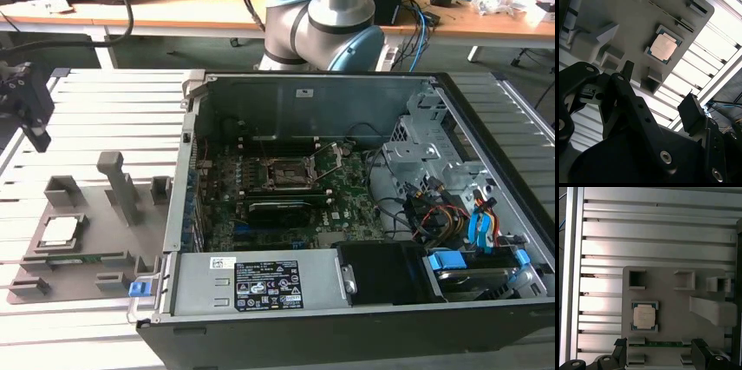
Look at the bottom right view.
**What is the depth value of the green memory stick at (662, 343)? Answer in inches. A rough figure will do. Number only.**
13

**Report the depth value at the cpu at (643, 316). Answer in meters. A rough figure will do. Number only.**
0.32

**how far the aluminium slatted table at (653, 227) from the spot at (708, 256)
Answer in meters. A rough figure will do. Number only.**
0.13

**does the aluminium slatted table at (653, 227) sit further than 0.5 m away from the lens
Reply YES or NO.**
NO

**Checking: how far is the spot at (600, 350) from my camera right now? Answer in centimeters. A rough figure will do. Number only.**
33

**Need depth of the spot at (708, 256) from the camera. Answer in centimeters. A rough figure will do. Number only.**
35

